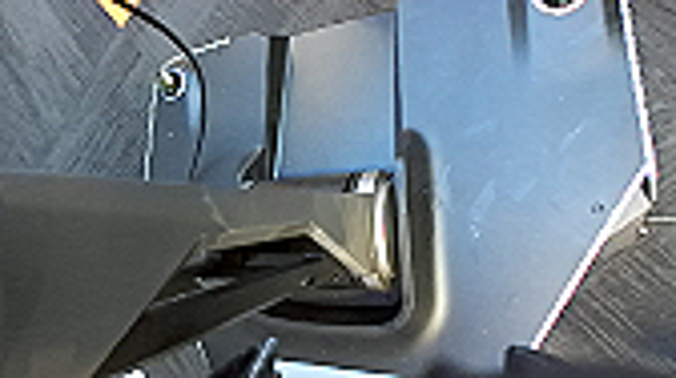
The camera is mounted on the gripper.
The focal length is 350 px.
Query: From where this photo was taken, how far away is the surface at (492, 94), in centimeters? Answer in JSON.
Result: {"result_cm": 37.8}
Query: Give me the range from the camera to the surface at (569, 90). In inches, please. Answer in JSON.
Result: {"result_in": 13.5}
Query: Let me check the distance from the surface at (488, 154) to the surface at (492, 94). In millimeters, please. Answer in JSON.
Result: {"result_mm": 68}
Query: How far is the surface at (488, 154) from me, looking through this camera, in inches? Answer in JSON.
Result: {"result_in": 14.4}
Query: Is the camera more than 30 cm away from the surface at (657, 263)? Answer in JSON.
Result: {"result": true}
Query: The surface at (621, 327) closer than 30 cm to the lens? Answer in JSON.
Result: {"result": false}
